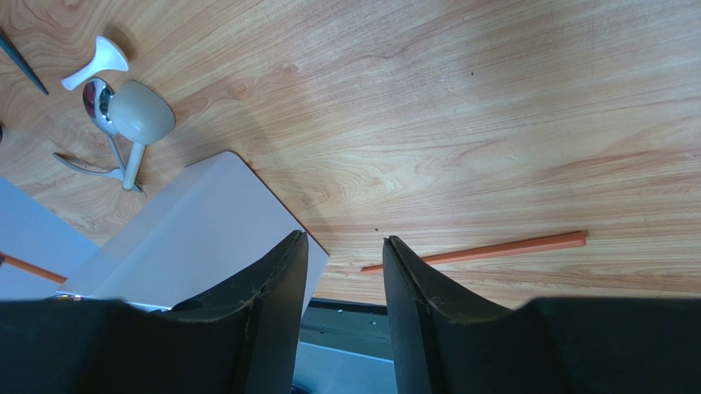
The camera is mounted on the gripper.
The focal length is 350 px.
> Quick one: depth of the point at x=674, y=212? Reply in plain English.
The camera is 0.172 metres from the point at x=674, y=212.
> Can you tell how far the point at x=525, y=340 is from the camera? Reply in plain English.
Close to 0.036 metres.
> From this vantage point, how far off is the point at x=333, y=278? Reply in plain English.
About 0.379 metres.
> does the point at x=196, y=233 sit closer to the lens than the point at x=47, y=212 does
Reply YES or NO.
YES
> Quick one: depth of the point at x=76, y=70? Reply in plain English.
Somewhere near 0.284 metres.
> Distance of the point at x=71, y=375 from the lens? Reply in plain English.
Maybe 0.029 metres.
